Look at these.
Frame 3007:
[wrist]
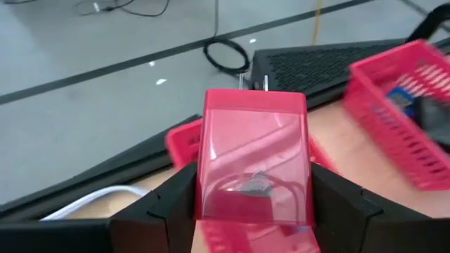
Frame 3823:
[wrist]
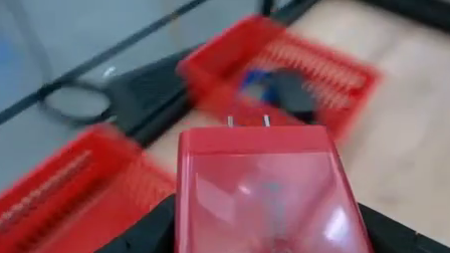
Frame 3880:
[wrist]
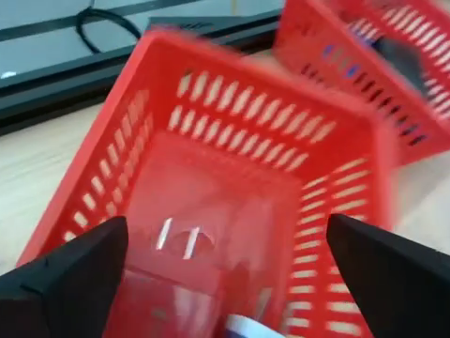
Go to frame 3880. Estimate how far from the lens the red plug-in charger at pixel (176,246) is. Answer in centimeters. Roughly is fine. roughly 15 cm
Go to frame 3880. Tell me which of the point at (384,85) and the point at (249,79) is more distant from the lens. the point at (384,85)
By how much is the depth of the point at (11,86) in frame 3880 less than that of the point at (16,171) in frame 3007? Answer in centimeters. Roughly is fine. 96 cm
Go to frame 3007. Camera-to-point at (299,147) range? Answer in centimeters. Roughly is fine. roughly 10 cm
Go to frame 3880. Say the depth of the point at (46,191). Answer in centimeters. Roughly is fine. roughly 15 cm
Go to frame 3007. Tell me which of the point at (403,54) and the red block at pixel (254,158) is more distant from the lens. the point at (403,54)
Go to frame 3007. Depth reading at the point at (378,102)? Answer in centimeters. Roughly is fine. roughly 23 cm
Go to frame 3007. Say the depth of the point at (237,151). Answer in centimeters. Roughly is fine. roughly 10 cm
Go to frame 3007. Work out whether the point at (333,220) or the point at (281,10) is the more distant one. the point at (281,10)
